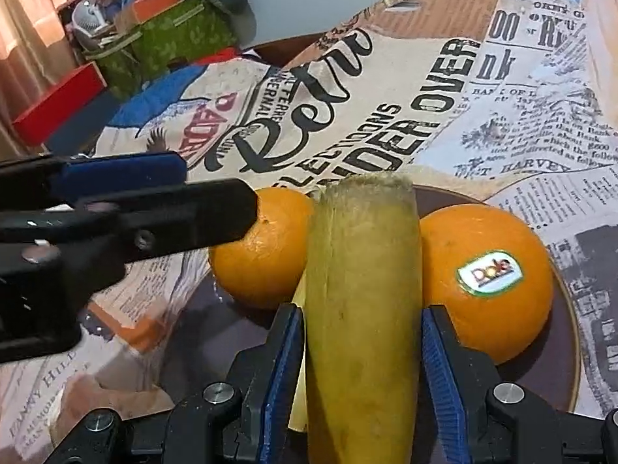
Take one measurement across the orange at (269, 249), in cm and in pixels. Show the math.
Real size ≈ 6.0 cm
Opposite edges: (232, 296), (310, 199)
Size in pixels = √((310 − 232)² + (296 − 199)²) = 124 px
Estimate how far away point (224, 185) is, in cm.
10.8
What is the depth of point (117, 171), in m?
0.136
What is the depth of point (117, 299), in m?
0.235
